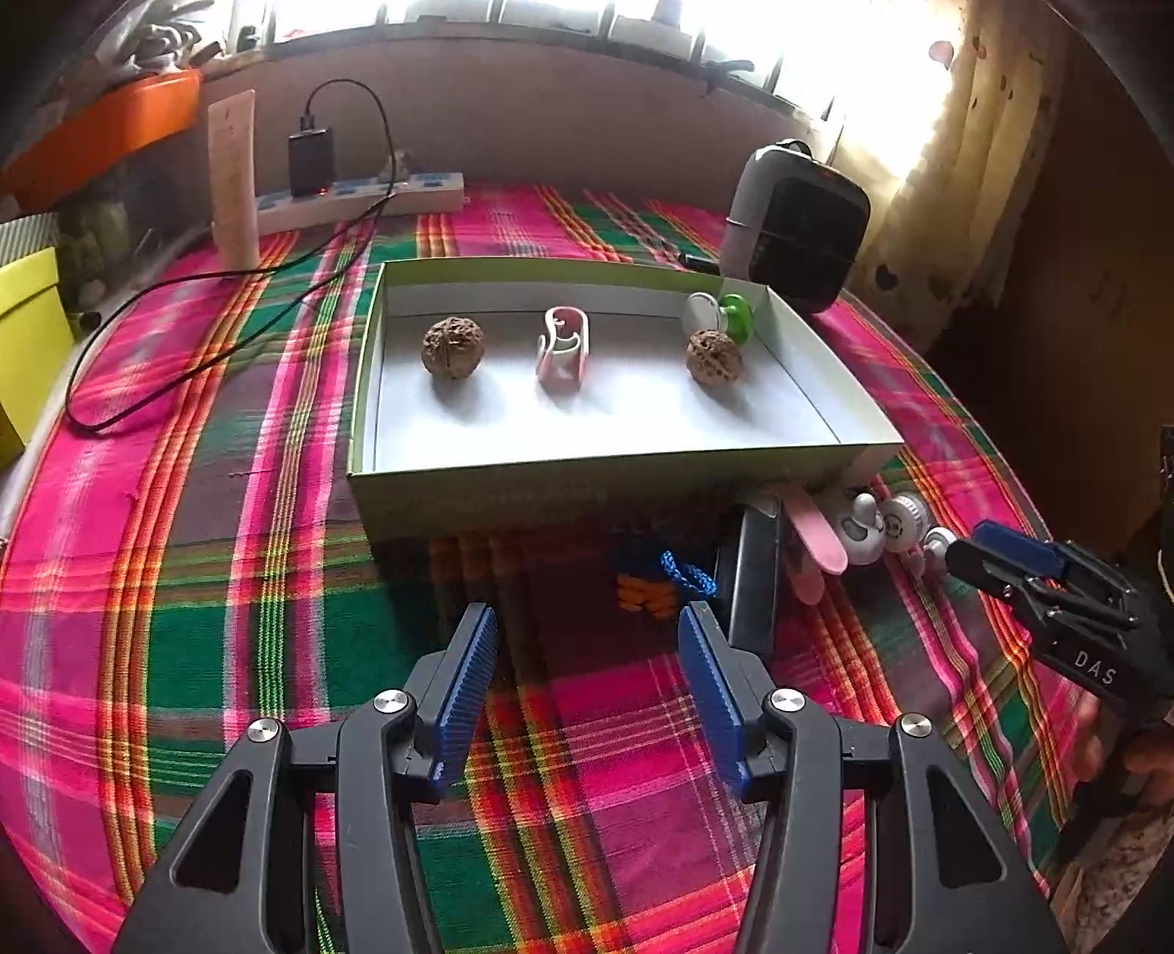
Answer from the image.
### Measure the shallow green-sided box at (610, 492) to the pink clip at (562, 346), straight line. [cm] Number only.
9

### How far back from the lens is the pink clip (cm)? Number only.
21

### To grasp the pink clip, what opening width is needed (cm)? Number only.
2

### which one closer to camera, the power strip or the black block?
black block

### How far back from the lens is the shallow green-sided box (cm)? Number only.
15

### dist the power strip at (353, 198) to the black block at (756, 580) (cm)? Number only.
42

